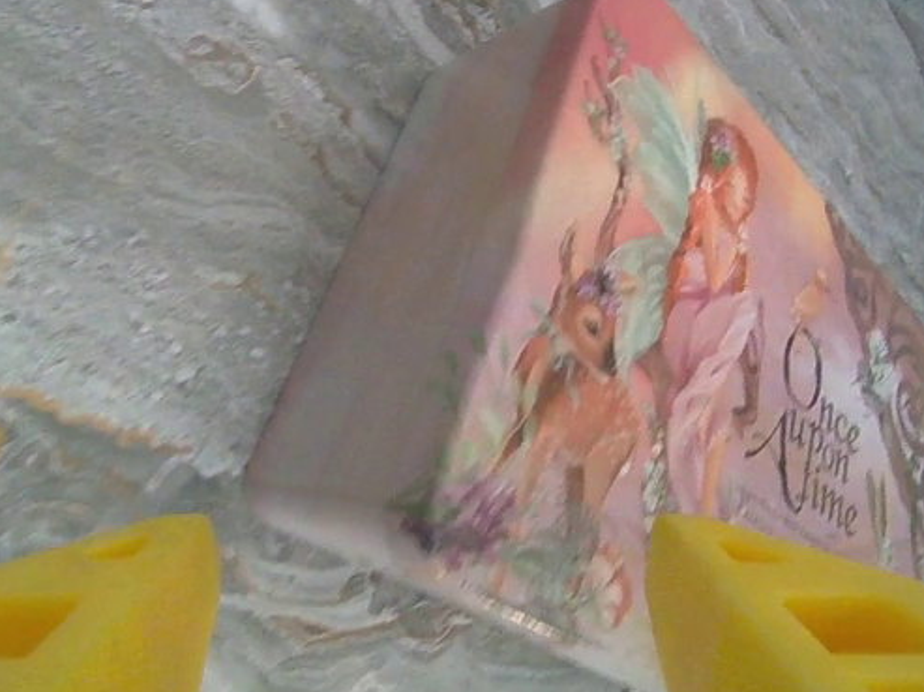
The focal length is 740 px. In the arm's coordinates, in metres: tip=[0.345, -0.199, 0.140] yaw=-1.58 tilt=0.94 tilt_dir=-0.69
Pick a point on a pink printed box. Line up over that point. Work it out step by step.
Pink printed box: pixel (602, 315)
Going straight down, the gripper lands at: (102, 495)
Gap right in the picture: about 0.090 m
Gap up in the picture: about 0.044 m
Picture right, in the arm's axes = (cos(yaw), sin(yaw)) = (cos(-1.58), sin(-1.58)) = (-0.009, -1.000)
Picture up, in the arm's axes = (-sin(yaw), cos(yaw)) = (1.000, -0.009)
Move = gap right * picture right + gap up * picture up = 0.090 * (-0.009, -1.000) + 0.044 * (1.000, -0.009) = (0.043, -0.090) m
New position = tip + move = (0.345, -0.199) + (0.043, -0.090) = (0.388, -0.289) m
Distance to move = sqrt(0.043^2 + (-0.090)^2) = 0.100 m
Already lined up (within 0.02 m)? 0.100 >= 0.02, so no
